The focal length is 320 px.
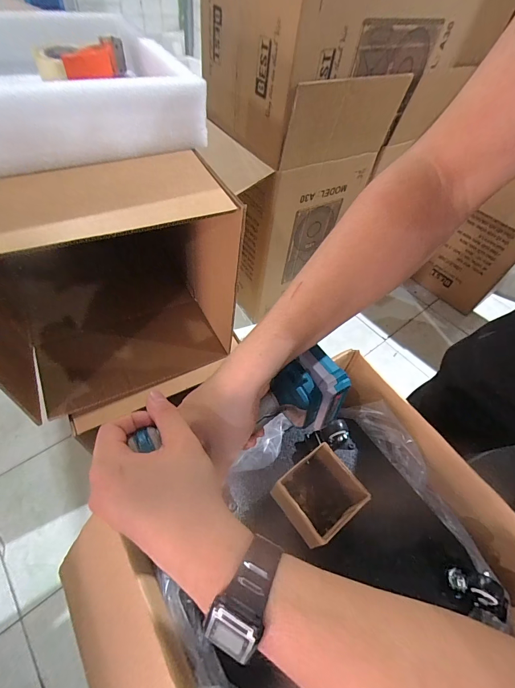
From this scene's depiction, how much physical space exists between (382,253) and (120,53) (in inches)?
30.59

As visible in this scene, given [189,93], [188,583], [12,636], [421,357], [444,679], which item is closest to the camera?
[444,679]

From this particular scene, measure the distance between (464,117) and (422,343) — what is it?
151.6cm

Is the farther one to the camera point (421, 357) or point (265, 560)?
point (421, 357)

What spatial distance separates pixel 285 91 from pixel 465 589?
1101mm

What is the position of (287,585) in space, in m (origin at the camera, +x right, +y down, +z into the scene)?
(0.017, 0.135, 0.181)

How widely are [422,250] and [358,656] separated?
27.4 cm

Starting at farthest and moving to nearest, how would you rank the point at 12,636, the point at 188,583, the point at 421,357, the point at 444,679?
the point at 421,357 > the point at 12,636 > the point at 188,583 > the point at 444,679

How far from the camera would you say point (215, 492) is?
0.724 ft

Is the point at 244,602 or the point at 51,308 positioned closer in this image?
the point at 244,602

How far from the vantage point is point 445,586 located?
450 millimetres

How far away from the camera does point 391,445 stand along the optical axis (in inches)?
22.19

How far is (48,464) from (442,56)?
1.763 meters

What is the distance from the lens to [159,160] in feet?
1.866

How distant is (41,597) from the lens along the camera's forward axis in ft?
2.814

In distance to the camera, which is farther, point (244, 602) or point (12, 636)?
point (12, 636)

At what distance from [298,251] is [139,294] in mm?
650

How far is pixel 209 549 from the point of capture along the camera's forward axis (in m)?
0.193

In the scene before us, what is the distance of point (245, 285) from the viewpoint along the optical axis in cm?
139.8

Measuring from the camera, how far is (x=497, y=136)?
218 millimetres

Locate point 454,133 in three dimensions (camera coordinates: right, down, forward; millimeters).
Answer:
(141, -150, 231)

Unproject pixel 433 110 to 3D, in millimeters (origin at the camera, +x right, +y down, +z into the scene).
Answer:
(635, -840, 1165)

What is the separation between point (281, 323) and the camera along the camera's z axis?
10.16 inches
